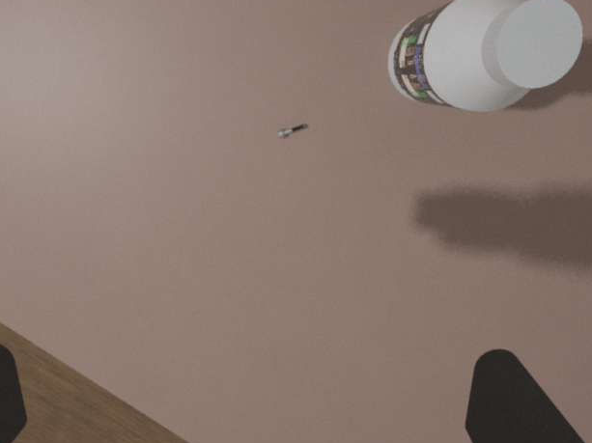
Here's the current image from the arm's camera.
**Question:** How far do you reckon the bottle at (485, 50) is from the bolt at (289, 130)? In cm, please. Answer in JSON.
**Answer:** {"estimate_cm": 14.1}

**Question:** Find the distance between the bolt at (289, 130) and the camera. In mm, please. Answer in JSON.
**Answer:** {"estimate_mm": 286}

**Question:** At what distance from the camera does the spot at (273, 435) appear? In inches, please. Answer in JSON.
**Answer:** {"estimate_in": 14.4}

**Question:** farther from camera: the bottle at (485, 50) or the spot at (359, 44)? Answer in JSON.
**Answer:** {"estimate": "spot at (359, 44)"}

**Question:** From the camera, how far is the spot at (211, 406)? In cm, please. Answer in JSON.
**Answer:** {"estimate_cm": 35.5}

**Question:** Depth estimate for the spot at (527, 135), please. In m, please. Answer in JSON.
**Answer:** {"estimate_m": 0.294}

